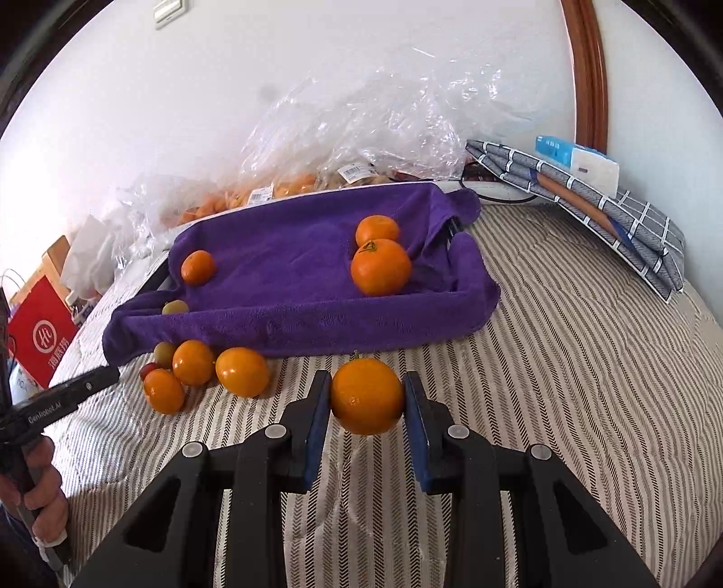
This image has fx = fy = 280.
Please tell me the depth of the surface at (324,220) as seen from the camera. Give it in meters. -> 0.319 meters
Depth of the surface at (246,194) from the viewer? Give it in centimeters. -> 41.6 centimeters
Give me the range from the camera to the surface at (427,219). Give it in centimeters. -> 26.5 centimeters
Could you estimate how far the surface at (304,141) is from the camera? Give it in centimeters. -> 39.8 centimeters
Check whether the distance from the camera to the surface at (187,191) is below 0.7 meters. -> Yes
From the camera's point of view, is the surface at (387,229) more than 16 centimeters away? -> Yes
